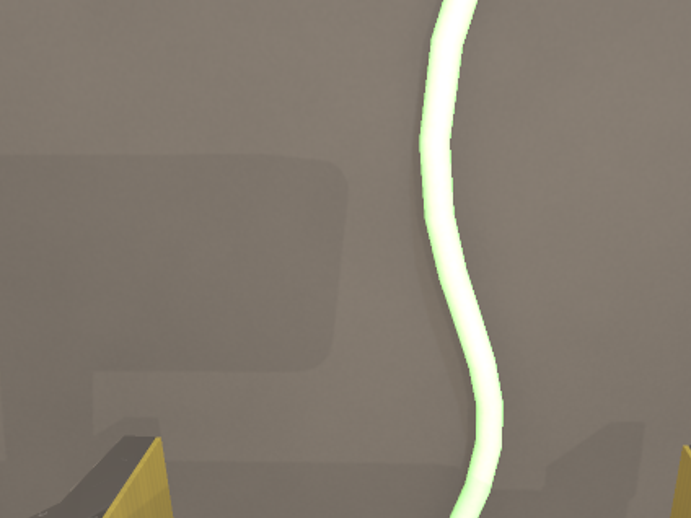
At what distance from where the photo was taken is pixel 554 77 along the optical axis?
9.7 cm

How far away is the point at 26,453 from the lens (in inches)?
4.91

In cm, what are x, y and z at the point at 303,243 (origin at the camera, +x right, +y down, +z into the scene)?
(-0.7, -0.2, 10.8)

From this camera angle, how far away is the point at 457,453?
117 mm

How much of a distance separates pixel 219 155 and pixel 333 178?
0.018 metres

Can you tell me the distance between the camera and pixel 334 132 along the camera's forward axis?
102 mm

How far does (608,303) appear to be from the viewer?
0.349 ft

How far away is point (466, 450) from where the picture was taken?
0.117 m

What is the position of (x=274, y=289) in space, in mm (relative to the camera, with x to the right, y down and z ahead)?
(-12, 5, 111)

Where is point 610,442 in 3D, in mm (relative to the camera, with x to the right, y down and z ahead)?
(47, 33, 114)

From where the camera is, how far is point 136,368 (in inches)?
4.63

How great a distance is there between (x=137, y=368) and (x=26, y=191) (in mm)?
34

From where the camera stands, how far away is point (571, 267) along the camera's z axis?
105mm

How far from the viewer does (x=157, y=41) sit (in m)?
0.101
